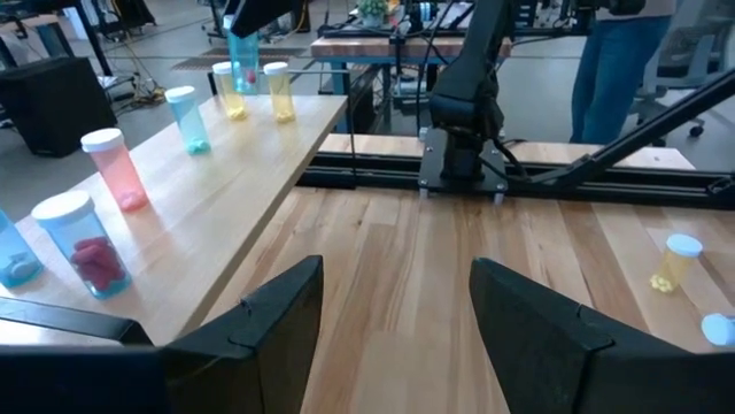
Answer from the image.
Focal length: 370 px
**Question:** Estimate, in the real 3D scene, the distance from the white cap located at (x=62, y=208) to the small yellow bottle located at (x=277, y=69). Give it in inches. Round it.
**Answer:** 11

